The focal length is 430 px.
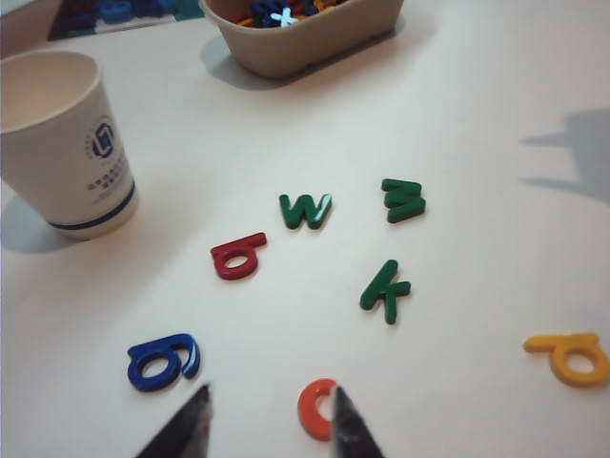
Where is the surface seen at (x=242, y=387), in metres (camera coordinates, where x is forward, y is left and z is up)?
(0.196, 0.032, -0.071)

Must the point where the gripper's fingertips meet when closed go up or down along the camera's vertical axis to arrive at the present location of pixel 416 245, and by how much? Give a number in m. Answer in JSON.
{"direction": "up", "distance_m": 0.029}

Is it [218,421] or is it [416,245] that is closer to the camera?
[218,421]

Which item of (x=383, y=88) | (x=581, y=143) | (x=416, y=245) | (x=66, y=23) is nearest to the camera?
(x=416, y=245)

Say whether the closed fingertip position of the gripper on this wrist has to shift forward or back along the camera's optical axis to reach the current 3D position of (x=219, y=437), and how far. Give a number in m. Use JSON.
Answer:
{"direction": "forward", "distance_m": 0.088}

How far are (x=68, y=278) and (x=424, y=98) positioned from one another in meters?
0.27

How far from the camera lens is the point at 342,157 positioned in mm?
293

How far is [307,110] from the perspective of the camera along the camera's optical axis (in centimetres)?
33.1

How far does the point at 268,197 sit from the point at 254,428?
0.14 metres

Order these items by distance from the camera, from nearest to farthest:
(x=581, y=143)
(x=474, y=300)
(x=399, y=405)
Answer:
(x=399, y=405) < (x=474, y=300) < (x=581, y=143)

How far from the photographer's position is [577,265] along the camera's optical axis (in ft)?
0.75

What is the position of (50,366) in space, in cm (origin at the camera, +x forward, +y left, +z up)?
(20.8, 12.5, -6.5)

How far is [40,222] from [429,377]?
24.4 centimetres

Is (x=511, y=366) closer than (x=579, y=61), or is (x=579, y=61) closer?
(x=511, y=366)

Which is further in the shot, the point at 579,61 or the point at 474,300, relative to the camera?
the point at 579,61

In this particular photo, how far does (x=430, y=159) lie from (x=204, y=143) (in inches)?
6.24

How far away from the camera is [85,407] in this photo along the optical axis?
0.638 feet

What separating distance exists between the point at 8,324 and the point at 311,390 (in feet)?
0.53

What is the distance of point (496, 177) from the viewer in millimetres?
272

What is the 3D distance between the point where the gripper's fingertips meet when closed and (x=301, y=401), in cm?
9.8

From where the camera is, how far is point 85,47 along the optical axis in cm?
41.8

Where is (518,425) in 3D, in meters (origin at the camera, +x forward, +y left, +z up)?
(0.180, -0.085, -0.081)

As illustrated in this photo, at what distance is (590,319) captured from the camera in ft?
0.68

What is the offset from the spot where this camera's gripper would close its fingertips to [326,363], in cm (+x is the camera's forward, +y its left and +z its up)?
(10.6, -1.5, -2.4)

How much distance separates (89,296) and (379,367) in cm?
15.6

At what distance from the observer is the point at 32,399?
0.20 meters

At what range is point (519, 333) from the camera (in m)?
0.20
